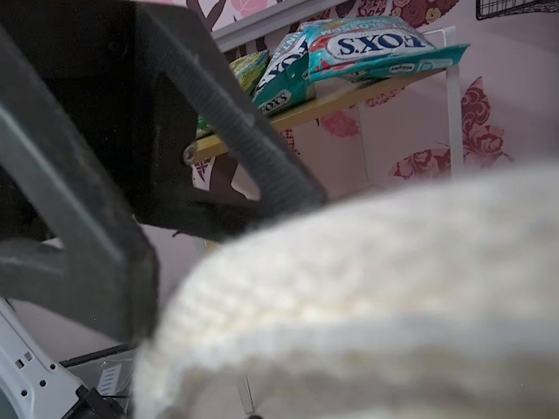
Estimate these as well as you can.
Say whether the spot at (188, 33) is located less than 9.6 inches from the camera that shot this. yes
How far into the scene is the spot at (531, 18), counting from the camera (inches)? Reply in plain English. The distance between the lens and the spot at (531, 18) is 25.3 inches.
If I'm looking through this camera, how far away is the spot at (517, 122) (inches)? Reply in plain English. The spot at (517, 122) is at a depth of 27.1 inches.
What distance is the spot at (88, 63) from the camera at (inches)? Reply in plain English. Measured from the camera, the spot at (88, 63) is 3.8 inches away.
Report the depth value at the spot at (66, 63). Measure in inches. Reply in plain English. The distance between the lens and the spot at (66, 63) is 3.6 inches.
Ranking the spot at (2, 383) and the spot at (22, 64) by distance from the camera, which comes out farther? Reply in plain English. For the spot at (2, 383) versus the spot at (22, 64), the deeper object is the spot at (2, 383).
